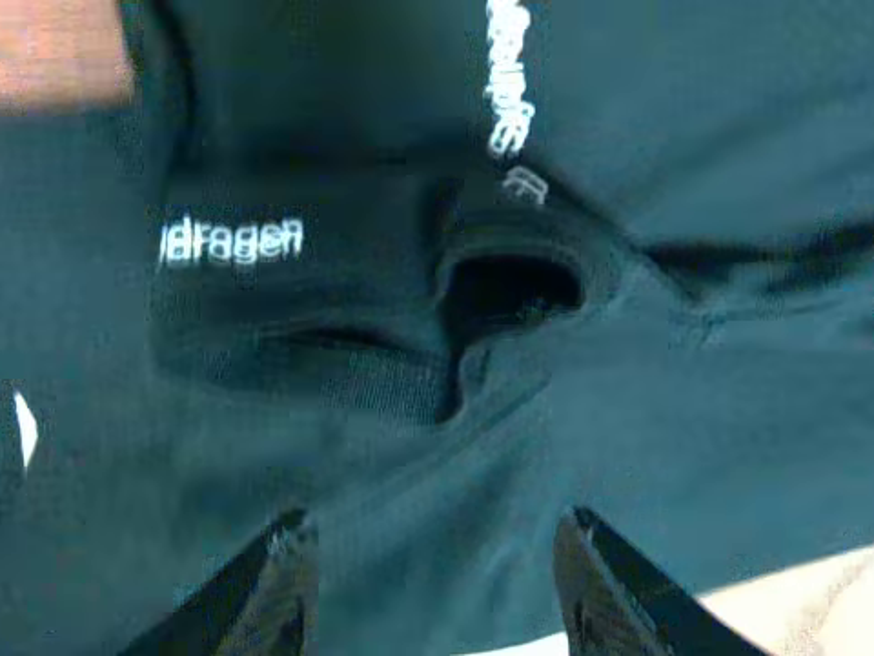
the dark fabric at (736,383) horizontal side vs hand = right
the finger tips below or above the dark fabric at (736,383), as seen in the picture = below
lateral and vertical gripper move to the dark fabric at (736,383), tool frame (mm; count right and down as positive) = (105, 36)
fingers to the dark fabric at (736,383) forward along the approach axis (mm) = 107
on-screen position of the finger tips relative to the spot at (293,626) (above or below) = above
